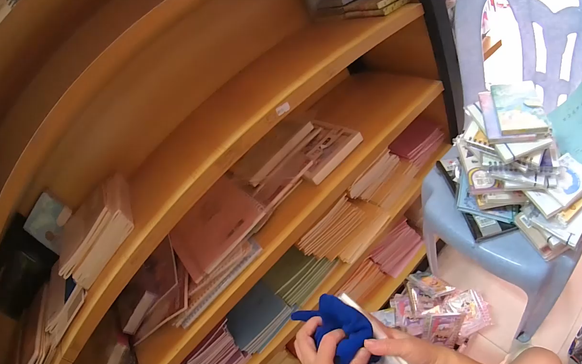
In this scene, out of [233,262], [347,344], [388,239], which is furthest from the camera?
[388,239]

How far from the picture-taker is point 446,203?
20.89 inches

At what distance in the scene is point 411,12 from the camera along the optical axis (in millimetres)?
474

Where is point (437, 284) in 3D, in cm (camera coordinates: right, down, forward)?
(41.6, 28.6, 73.1)

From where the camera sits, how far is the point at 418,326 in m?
0.667

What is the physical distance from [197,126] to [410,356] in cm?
48.7

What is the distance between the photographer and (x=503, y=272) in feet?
1.343

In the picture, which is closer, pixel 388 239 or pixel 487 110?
pixel 487 110

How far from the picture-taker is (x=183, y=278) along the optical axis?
518 millimetres

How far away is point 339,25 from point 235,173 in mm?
391

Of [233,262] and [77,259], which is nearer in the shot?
[77,259]

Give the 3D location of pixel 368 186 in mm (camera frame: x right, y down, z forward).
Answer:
(187, 10, 697)

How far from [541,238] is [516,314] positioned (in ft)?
1.650

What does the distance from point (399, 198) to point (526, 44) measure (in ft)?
1.637

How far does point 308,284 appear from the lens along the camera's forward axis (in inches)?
25.50

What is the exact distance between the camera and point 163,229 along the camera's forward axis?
367 millimetres

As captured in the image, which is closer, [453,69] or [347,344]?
[347,344]

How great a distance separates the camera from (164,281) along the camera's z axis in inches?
21.07

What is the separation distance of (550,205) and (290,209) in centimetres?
44.0

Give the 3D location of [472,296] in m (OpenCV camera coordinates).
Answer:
(0.490, 0.301, 0.645)

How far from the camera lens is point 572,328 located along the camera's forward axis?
49.5 cm

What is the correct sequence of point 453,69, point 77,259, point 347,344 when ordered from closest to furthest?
point 347,344 < point 77,259 < point 453,69

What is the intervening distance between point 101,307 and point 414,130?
81.1 centimetres
